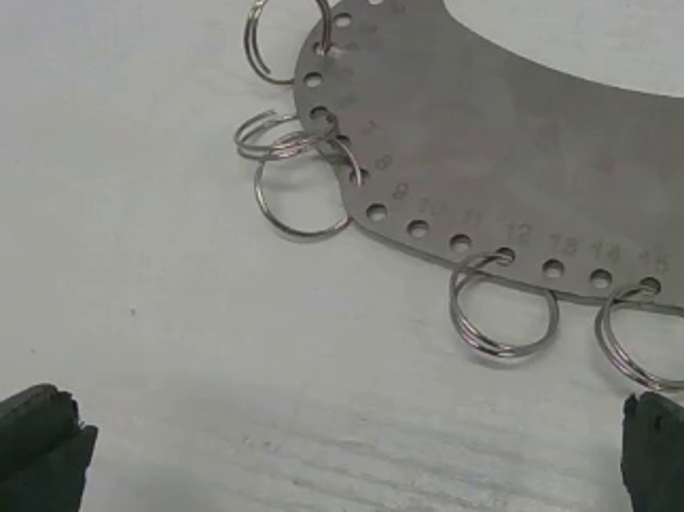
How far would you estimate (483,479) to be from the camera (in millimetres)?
172

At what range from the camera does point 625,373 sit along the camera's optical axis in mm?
175

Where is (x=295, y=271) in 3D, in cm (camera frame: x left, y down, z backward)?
(1.0, 0.4, -19.7)

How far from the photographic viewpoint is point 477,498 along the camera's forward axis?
0.170m

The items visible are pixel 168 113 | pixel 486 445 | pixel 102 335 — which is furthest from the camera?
pixel 168 113

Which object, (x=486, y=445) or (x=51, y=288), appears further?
(x=51, y=288)

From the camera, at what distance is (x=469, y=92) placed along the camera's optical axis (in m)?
0.208

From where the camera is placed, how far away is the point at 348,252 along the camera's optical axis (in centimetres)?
19.7

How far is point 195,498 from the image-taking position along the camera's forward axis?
180 mm

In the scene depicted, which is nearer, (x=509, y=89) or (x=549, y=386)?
(x=549, y=386)

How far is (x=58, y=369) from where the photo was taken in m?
0.198

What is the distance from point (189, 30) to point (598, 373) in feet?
0.423

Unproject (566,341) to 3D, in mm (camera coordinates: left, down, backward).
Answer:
(-45, 17, -180)

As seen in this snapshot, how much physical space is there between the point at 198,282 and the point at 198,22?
7.0 cm

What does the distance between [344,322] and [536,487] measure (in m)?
0.051

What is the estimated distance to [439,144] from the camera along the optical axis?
0.203 metres

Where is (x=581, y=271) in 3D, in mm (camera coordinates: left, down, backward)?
(-49, 3, -185)

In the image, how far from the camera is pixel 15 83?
0.764ft

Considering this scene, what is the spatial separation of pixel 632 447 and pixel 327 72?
114mm

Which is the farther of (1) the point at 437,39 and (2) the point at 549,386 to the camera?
(1) the point at 437,39

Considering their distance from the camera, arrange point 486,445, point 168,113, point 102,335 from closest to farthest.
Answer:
1. point 486,445
2. point 102,335
3. point 168,113

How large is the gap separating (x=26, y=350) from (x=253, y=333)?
0.051 meters

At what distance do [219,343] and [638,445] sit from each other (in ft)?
0.297
